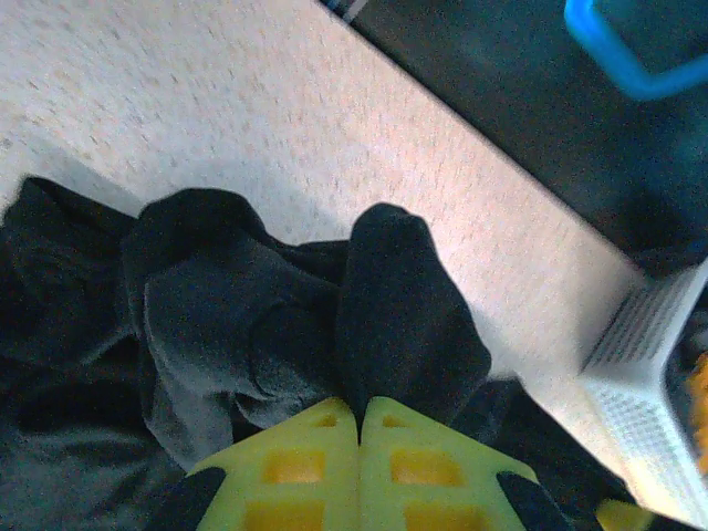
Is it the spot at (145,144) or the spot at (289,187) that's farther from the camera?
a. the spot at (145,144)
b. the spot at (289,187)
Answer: b
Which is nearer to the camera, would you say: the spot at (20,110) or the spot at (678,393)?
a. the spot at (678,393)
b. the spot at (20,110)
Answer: b
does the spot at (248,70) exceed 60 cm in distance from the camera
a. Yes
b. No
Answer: b
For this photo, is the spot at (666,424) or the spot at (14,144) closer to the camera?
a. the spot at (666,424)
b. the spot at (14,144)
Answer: b
